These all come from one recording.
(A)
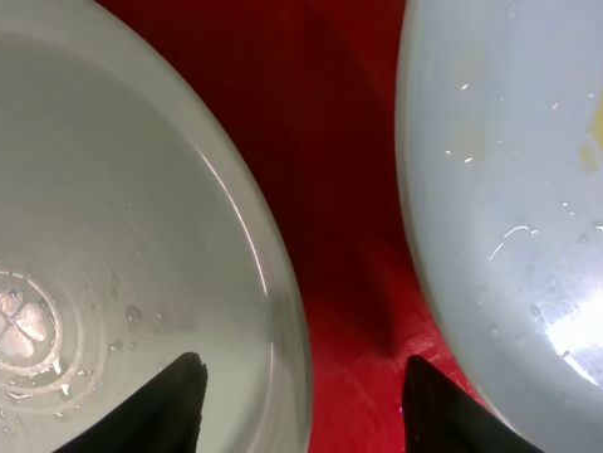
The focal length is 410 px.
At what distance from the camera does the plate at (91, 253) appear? 11.2 centimeters.
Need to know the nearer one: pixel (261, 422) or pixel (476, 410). Pixel (476, 410).
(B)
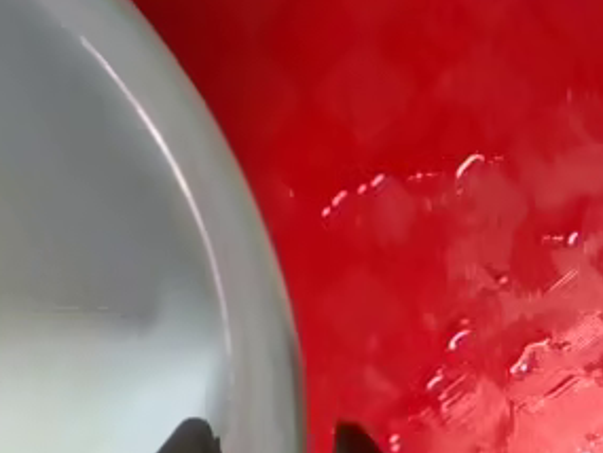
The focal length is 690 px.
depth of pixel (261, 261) 11.0 centimeters.
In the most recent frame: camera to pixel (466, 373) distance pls 12.0 centimeters.
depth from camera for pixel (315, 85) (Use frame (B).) 10.6 centimeters.
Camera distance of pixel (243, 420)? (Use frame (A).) 11.4 centimeters.
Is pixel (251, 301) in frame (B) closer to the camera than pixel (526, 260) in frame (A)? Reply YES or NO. NO.
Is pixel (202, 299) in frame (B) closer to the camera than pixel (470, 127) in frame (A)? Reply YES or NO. NO.
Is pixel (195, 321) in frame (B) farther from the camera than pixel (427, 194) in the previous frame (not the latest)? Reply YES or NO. YES.
